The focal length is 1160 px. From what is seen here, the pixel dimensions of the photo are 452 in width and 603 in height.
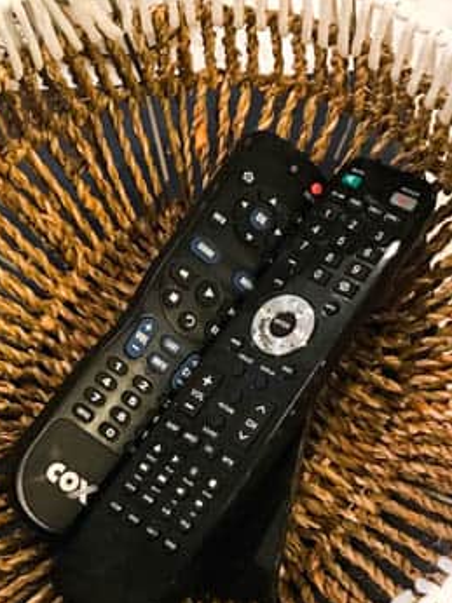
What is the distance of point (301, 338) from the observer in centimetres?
55

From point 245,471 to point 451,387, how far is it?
123 mm

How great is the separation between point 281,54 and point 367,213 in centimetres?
12

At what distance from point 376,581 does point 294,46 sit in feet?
0.92

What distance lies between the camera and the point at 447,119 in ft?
1.96

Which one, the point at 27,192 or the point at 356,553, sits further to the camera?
the point at 27,192

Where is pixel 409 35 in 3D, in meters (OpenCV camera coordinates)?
(0.09, -0.14, 0.58)

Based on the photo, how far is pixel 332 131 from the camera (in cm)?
63

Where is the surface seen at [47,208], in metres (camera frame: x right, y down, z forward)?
(-0.09, -0.05, 0.62)

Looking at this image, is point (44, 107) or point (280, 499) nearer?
point (280, 499)

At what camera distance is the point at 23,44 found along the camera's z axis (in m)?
0.61

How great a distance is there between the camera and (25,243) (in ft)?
2.02

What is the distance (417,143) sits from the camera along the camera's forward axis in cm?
61

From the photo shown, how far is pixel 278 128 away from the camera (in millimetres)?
631

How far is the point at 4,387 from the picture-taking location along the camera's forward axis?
0.59 m

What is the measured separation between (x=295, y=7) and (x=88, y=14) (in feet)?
0.38

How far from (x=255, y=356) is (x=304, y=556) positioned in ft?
0.31

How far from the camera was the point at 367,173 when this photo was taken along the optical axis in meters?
0.58

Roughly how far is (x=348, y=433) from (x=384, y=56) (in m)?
0.19

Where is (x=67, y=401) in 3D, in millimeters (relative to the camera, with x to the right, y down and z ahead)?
(-75, 47, 564)
